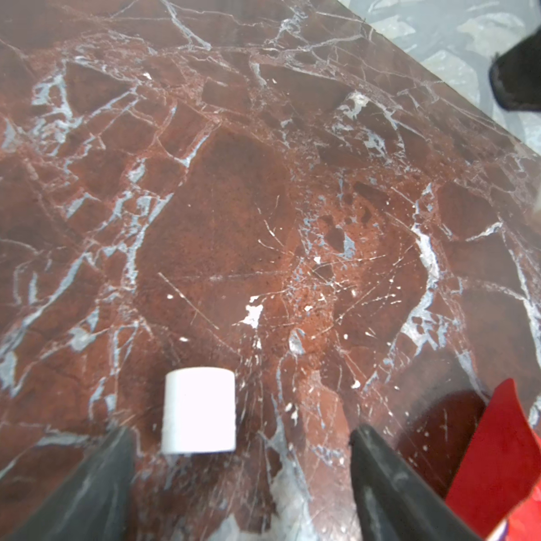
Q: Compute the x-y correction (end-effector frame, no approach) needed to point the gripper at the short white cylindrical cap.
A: Left: 1.3 cm, up: 1.0 cm
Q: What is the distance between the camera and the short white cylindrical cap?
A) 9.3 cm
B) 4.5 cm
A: A
